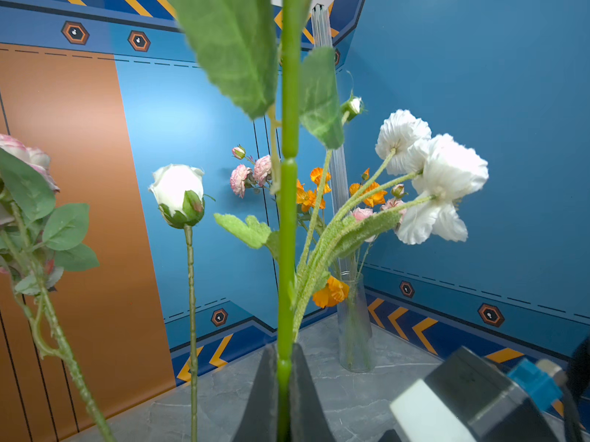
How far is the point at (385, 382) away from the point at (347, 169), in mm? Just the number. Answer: 568
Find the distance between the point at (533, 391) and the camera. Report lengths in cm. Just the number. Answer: 10.5
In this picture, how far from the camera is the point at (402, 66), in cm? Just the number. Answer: 61.0
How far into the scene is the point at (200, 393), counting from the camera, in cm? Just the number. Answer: 57.4
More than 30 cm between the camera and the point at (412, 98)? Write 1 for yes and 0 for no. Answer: 1
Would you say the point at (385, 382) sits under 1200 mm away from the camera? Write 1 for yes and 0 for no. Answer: 1
